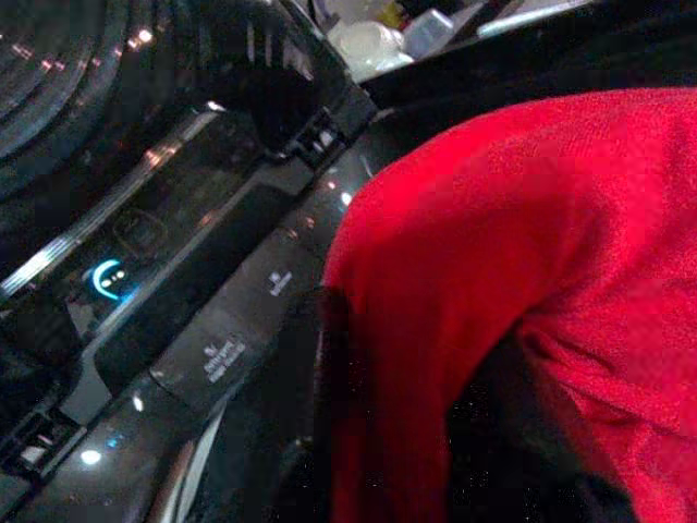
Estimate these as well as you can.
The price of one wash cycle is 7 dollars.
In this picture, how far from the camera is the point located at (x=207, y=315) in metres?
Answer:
Estimated at 0.364 m.
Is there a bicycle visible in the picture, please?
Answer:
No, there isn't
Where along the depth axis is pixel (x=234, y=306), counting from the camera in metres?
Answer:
Roughly 0.372 m.
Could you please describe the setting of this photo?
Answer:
It appears to be a close-up of a glossy dark appliance, possibly a washing machine, with its lid open.
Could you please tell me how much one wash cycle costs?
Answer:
One wash cycle costs 7 dollars.
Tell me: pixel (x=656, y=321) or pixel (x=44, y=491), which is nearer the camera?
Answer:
Pixel (x=656, y=321) is in front.
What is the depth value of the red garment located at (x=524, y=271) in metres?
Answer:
Roughly 0.068 m.
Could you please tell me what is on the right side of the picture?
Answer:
Red fabric, likely a garment
